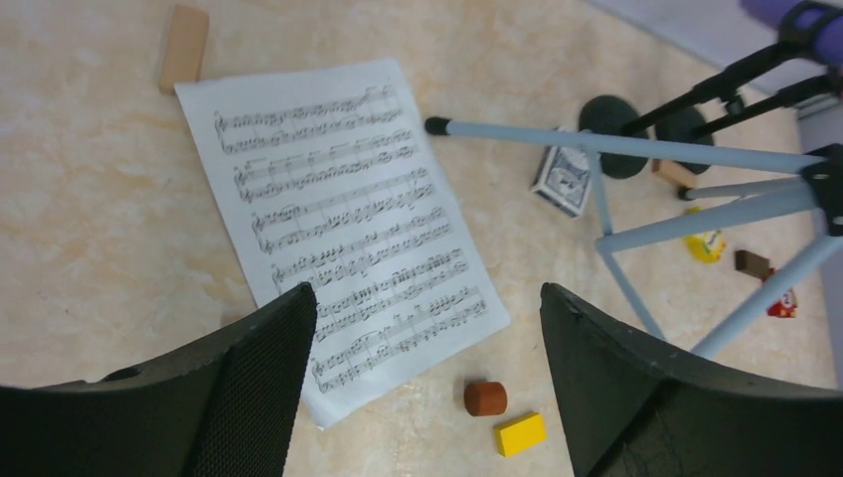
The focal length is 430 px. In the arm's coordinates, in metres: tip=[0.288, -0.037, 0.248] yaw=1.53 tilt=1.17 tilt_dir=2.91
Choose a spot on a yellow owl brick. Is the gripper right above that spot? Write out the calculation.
Yellow owl brick: at (519, 432)
Going straight down, the gripper lands at: (312, 327)
Offset right in the picture ≈ 0.198 m
Offset up in the picture ≈ -0.093 m
Picture right, in the arm's axes = (cos(yaw), sin(yaw)) = (cos(1.53), sin(1.53)) = (0.041, 0.999)
Picture up, in the arm's axes = (-sin(yaw), cos(yaw)) = (-0.999, 0.041)
Move = offset right × picture right + offset up × picture up = 0.198 × (0.041, 0.999) + (-0.093) × (-0.999, 0.041) = (0.101, 0.194) m
Target = tip + move = (0.288, -0.037) + (0.101, 0.194) = (0.389, 0.157) m
Distance to move = √(0.101² + 0.194²) = 0.219 m
Lined up (within 0.02 m)? 0.219 ≥ 0.02, so no
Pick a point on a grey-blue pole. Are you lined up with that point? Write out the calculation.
Grey-blue pole: at (782, 203)
Going straight down, the gripper lands at: (312, 327)
Offset right in the picture ≈ 0.288 m
Offset up in the picture ≈ 0.084 m
Picture right, in the arm's axes = (cos(yaw), sin(yaw)) = (cos(1.53), sin(1.53)) = (0.041, 0.999)
Picture up, in the arm's axes = (-sin(yaw), cos(yaw)) = (-0.999, 0.041)
Move = offset right × picture right + offset up × picture up = 0.288 × (0.041, 0.999) + 0.084 × (-0.999, 0.041) = (-0.072, 0.291) m
Target = tip + move = (0.288, -0.037) + (-0.072, 0.291) = (0.216, 0.254) m
Distance to move = √((-0.072)² + 0.291²) = 0.300 m
Lined up (within 0.02 m)? 0.300 ≥ 0.02, so no
